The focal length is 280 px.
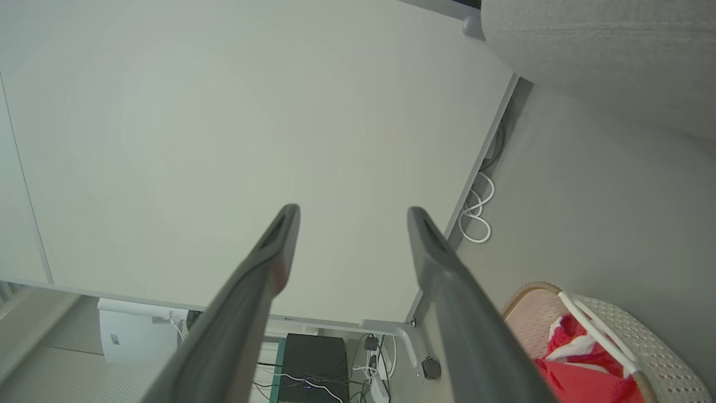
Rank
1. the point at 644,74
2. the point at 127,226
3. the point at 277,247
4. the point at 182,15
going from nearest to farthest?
the point at 277,247 < the point at 644,74 < the point at 182,15 < the point at 127,226

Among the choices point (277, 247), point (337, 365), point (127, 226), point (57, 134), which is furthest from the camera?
point (337, 365)

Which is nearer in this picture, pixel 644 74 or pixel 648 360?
pixel 644 74

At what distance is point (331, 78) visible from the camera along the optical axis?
2.065ft

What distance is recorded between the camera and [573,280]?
511 mm

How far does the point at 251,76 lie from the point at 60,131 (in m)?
0.48

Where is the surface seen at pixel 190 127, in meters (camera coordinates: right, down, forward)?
(-0.395, -0.170, 0.647)

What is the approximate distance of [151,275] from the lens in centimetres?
83.3

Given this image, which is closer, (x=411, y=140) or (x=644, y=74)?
(x=644, y=74)

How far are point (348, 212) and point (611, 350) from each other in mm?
605

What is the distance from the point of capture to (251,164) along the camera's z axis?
703 mm

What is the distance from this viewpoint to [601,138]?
0.50 meters

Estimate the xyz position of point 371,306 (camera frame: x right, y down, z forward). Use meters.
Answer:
(0.055, 0.384, 0.975)

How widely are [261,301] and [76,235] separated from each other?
103.1 cm

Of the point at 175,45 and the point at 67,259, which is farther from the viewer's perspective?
the point at 67,259

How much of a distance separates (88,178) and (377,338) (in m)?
1.37

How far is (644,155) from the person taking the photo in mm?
425

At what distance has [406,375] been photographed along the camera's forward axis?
3.664ft

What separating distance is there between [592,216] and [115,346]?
1.62 m

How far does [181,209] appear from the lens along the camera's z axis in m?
0.74

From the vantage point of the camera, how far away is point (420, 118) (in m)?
0.69

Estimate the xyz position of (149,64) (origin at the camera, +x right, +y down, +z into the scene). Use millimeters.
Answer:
(-447, -291, 576)

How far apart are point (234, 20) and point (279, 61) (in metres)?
0.12
